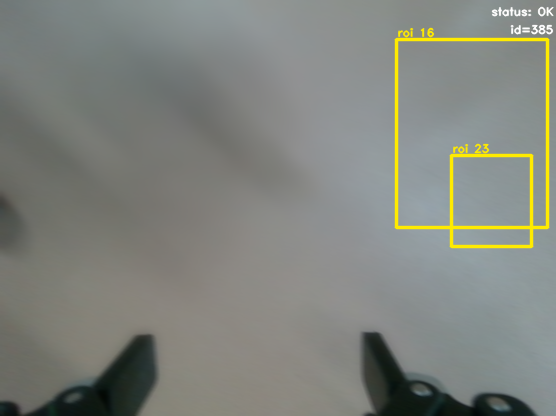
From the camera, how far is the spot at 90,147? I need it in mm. 366 mm
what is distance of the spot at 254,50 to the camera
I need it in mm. 329 mm
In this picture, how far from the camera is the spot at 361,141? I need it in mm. 342 mm
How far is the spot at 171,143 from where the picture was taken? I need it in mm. 357 mm
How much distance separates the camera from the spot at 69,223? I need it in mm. 387 mm
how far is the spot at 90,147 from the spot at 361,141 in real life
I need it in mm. 278 mm
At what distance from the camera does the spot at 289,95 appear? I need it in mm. 336 mm
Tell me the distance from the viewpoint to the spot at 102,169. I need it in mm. 370 mm
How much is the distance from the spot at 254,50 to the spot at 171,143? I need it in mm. 123 mm
